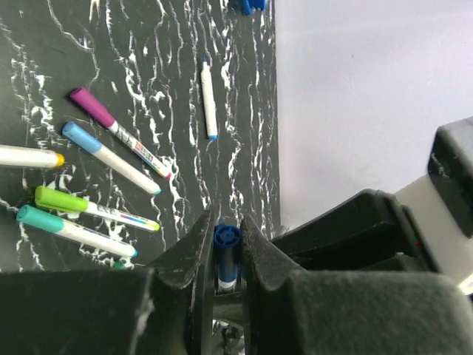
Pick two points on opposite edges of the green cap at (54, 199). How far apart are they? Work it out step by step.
Physical span ≈ 4.0 cm
Endpoints: (35, 194), (85, 208)
Span in pixels = √((85 − 35)² + (208 − 194)²) = 52 px
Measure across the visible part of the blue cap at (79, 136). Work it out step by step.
Physical span ≈ 3.3 cm
Endpoints: (64, 125), (98, 149)
Span in pixels = √((98 − 64)² + (149 − 125)²) = 42 px
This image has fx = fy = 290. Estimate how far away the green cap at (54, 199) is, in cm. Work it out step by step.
Distance from the camera = focal length × physical span ÷ span in pixels = 290 × 4.0 ÷ 52 = 22.3 cm
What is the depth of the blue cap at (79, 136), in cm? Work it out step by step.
Distance from the camera = focal length × physical span ÷ span in pixels = 290 × 3.3 ÷ 42 = 22.8 cm
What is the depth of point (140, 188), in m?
0.310
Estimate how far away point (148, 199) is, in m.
0.323
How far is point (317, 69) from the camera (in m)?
0.643
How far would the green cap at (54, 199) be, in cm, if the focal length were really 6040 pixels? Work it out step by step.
Distance from the camera = focal length × physical span ÷ span in pixels = 6040 × 4.0 ÷ 52 = 464.6 cm
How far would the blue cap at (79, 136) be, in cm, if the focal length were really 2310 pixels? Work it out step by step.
Distance from the camera = focal length × physical span ÷ span in pixels = 2310 × 3.3 ÷ 42 = 181.5 cm
